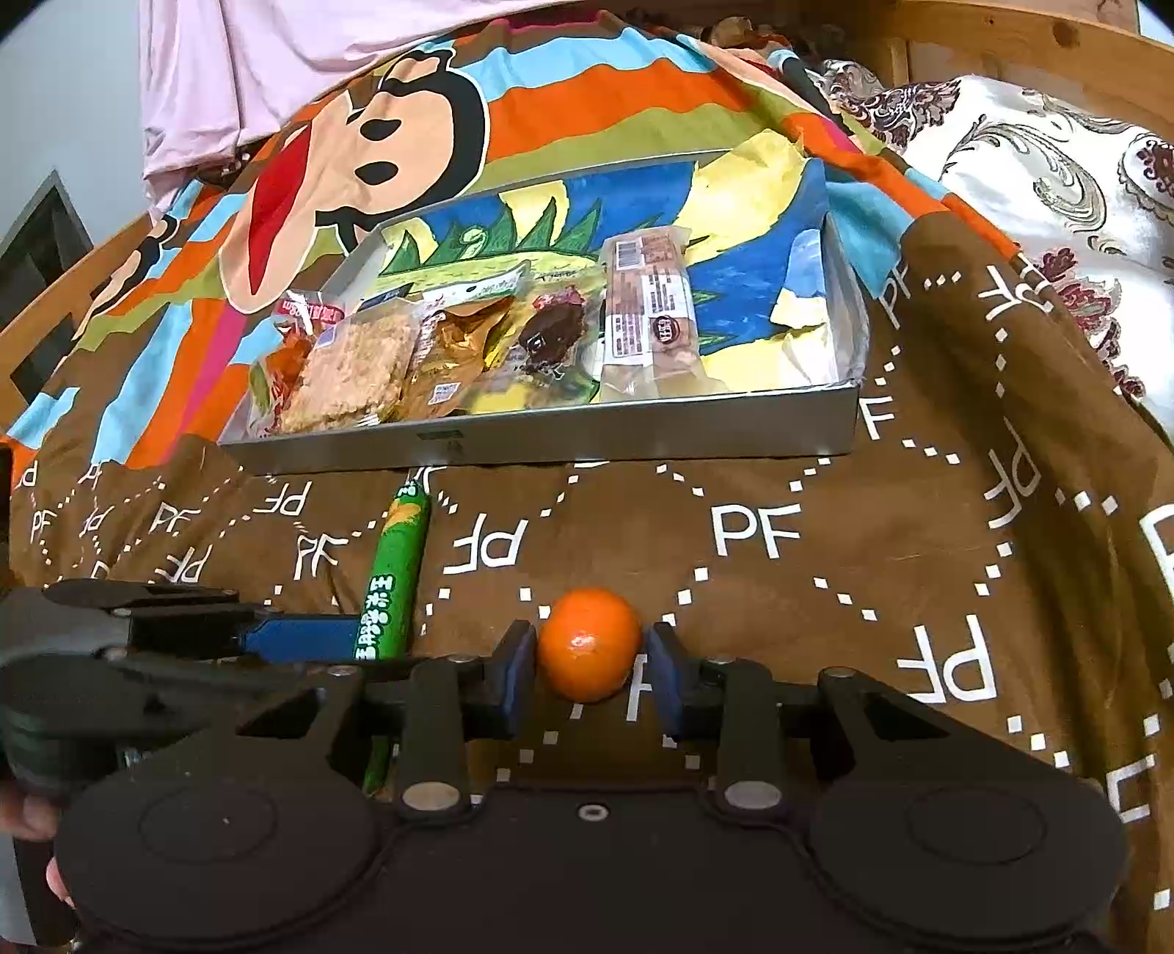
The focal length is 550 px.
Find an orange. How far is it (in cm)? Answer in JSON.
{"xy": [589, 643], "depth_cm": 13.3}
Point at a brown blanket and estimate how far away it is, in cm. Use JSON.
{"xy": [844, 588], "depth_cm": 15.6}
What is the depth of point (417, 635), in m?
0.19
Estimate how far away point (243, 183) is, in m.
0.52
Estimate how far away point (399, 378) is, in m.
0.27
